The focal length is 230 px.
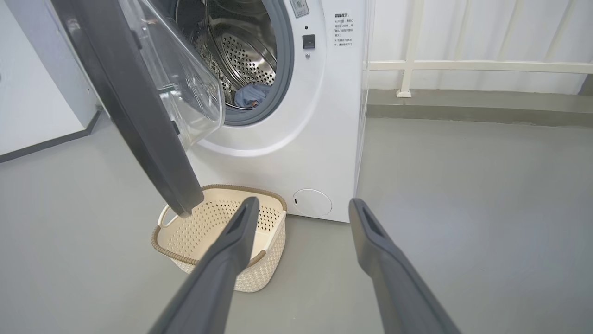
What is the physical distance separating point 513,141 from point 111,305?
139.2cm

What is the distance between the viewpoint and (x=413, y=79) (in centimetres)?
115.2

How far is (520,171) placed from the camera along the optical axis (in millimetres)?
715

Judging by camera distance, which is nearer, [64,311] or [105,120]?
[64,311]

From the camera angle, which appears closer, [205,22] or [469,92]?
[205,22]

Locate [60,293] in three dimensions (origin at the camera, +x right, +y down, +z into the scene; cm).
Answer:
(-59.0, 32.2, 53.7)

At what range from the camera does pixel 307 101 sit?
1.489ft

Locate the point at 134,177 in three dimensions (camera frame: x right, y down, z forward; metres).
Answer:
(-0.681, 0.050, 0.953)

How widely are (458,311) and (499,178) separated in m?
0.496

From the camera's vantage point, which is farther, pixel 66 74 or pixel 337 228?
pixel 66 74

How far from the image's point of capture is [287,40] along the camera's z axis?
0.400 metres

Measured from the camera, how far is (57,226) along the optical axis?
755 mm

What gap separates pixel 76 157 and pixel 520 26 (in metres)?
2.220

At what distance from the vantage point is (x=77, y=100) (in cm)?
137.5

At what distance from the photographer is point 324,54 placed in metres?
0.392

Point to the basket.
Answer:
[218, 232]

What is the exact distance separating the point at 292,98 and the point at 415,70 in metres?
0.960

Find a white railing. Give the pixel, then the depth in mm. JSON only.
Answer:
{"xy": [463, 65], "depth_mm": 990}

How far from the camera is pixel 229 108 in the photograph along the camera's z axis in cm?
56.5
